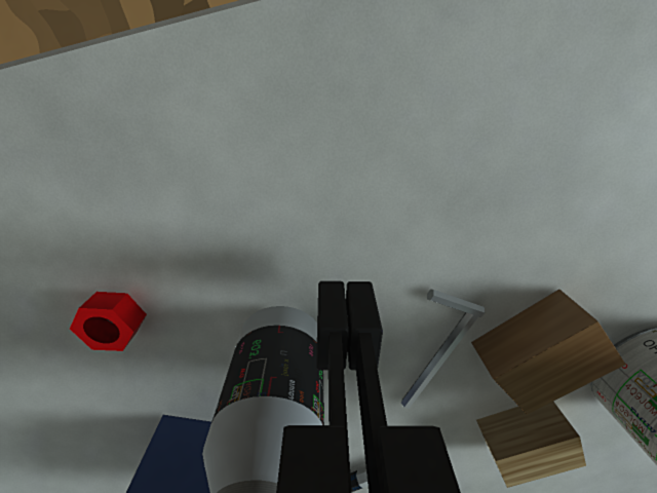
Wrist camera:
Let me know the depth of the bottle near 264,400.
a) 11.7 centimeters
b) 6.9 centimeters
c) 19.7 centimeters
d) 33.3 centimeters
a)
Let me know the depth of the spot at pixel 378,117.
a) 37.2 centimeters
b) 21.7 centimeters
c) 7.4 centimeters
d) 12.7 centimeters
d)
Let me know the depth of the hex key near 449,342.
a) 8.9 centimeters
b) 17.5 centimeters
b)
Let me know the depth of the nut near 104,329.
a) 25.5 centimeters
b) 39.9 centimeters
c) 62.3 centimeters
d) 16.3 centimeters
d)
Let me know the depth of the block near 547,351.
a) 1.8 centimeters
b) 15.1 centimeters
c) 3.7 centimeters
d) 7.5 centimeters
b)
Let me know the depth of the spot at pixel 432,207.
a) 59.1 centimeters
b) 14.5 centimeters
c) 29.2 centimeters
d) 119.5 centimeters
b)
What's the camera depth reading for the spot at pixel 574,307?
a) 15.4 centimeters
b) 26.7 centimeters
a)
